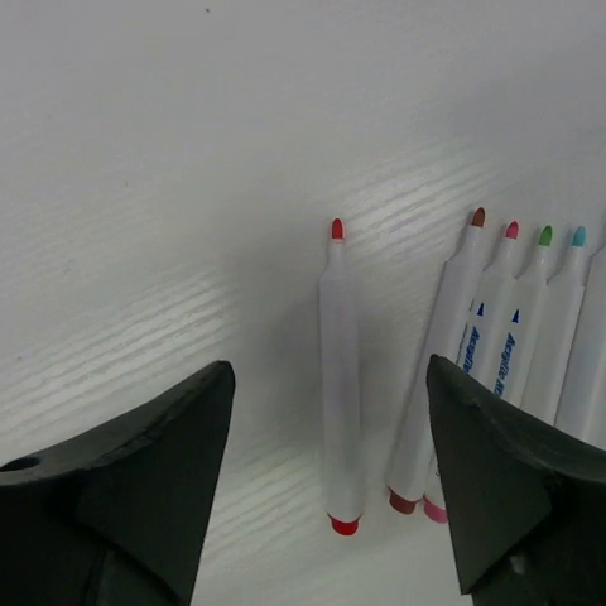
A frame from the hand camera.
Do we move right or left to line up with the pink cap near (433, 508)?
right

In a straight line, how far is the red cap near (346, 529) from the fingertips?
7.4cm

